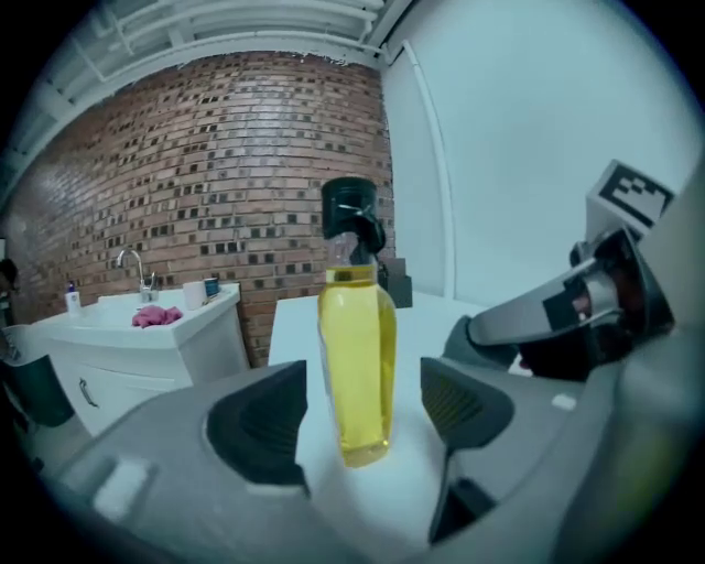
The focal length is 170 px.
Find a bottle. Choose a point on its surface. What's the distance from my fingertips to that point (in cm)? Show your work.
Where the fingertips would meet: at (371, 355), depth ≈ 11.0 cm
Bottle: at (356, 312), depth ≈ 8.2 cm
Ahead = object depth - fingertip depth = 8.2 - 11.0 = -2.8 cm
Right of the fingertips ≈ -1.0 cm
Down from the fingertips ≈ -3.7 cm
Straight-line distance = sqrt(ahead^2 + right^2 + down^2) = sqrt((-2.8)^2 + (-1.0)^2 + (-3.7)^2) = 4.7 cm
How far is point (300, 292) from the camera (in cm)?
77.6
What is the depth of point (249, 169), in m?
0.613
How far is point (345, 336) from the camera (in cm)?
8.0
